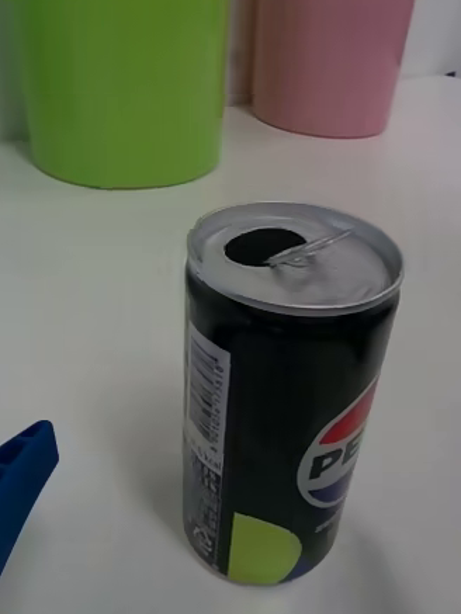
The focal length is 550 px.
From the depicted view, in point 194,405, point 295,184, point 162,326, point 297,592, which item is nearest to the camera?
point 194,405

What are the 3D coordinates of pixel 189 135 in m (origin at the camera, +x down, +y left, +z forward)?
(-0.125, 0.030, 0.400)

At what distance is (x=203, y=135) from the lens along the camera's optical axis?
0.41m

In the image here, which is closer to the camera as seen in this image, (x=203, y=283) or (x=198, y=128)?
(x=203, y=283)

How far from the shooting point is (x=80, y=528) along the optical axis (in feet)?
0.60

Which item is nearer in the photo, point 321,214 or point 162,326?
point 321,214

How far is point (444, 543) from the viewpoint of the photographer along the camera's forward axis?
179 mm

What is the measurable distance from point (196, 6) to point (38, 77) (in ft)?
0.38

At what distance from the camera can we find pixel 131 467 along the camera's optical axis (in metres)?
0.20

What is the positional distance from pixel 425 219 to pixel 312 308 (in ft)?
1.03

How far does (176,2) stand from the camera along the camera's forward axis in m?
0.34

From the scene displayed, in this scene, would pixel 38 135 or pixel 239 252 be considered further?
pixel 38 135

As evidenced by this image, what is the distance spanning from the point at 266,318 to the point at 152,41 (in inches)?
11.67

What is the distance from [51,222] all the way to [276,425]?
0.27 meters

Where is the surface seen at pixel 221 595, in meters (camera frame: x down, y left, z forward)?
(0.084, 0.002, 0.166)

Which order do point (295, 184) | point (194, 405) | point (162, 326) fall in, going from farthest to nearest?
1. point (295, 184)
2. point (162, 326)
3. point (194, 405)

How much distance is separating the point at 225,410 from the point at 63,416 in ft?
0.37

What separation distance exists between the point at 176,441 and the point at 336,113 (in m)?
0.41

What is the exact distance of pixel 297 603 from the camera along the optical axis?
164 mm

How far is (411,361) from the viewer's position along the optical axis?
25.7 centimetres

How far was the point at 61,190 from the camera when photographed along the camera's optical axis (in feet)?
1.30

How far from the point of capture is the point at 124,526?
18.5 cm

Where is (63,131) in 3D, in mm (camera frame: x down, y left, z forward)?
(-122, 115, 383)
